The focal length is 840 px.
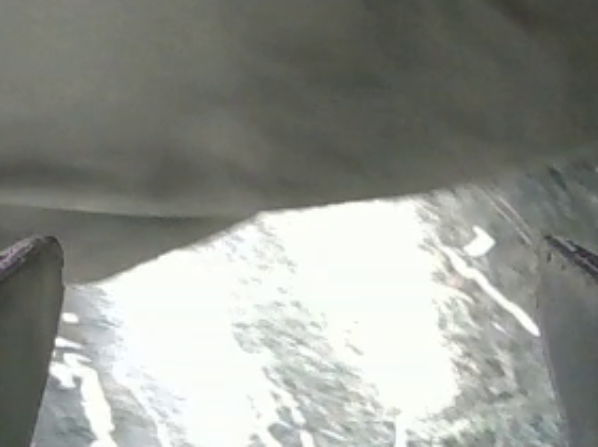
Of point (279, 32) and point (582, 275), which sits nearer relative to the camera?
point (582, 275)

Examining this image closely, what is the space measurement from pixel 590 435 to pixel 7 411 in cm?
8.6

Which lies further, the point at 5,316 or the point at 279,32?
the point at 279,32

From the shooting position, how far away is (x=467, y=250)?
7.43 inches

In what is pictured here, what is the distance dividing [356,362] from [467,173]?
2.34 inches

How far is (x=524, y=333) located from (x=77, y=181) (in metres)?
0.12

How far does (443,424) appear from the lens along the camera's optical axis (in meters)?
0.21

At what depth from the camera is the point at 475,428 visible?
20.5 cm

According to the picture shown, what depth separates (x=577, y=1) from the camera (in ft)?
0.50

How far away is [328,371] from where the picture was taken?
0.703 feet

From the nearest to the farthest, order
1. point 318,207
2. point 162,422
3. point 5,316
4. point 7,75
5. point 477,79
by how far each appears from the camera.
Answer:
1. point 5,316
2. point 477,79
3. point 318,207
4. point 7,75
5. point 162,422

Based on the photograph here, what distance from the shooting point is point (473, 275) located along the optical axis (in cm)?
19.1

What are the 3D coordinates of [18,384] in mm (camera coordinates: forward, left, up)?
(131, 43, -25)

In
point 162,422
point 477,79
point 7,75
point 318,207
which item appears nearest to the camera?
point 477,79

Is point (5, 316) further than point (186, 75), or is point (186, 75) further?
point (186, 75)

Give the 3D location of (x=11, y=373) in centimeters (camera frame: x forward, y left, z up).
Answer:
(12.7, 4.3, -2.2)

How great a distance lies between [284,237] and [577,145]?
2.88 inches

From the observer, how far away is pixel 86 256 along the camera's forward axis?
0.714ft

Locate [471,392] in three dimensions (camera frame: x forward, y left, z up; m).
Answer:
(0.202, -0.041, -0.040)

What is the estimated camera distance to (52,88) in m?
0.21

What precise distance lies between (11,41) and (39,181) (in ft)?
0.12

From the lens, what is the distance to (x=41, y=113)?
0.21 meters
